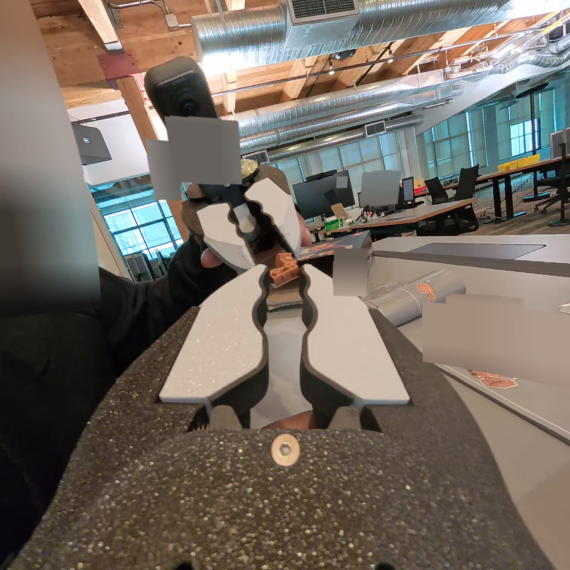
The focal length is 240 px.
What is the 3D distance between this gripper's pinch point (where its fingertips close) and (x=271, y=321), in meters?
0.329

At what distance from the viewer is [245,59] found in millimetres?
2327

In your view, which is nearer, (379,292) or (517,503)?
(517,503)

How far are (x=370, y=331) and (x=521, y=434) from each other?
0.161 metres

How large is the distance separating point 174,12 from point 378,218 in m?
3.123

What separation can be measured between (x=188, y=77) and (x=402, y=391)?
23.1cm

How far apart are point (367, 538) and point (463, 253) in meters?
0.598

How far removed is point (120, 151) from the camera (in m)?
3.676

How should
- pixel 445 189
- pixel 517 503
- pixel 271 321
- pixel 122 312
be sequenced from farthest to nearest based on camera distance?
pixel 445 189, pixel 271 321, pixel 122 312, pixel 517 503

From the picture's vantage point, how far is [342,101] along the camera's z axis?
14.698 ft

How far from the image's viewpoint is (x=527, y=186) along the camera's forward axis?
451.8cm

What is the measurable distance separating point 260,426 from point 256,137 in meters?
5.667

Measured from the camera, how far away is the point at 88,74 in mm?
2399

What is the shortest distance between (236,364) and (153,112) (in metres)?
4.541

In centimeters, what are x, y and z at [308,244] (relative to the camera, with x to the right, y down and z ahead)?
(2.3, -3.9, 23.0)

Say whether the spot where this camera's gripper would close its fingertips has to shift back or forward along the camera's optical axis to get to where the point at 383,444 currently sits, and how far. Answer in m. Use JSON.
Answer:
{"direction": "back", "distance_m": 0.093}

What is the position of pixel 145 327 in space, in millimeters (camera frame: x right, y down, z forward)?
(-205, 62, 353)

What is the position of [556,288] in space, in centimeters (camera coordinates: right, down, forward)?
(33.0, 0.4, 29.1)

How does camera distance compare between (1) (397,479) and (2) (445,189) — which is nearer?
(1) (397,479)

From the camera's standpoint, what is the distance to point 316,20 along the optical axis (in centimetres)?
212.4

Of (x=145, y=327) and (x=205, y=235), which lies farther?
(x=145, y=327)

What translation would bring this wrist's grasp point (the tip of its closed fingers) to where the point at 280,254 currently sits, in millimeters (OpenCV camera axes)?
(-3, -9, 3)

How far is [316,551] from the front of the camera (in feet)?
0.124

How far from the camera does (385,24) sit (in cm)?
246.2

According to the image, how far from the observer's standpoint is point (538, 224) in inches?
124.52

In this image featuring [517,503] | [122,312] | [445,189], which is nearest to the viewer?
[517,503]

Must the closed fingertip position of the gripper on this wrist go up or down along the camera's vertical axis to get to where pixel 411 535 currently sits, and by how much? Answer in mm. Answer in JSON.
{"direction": "down", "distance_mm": 51}
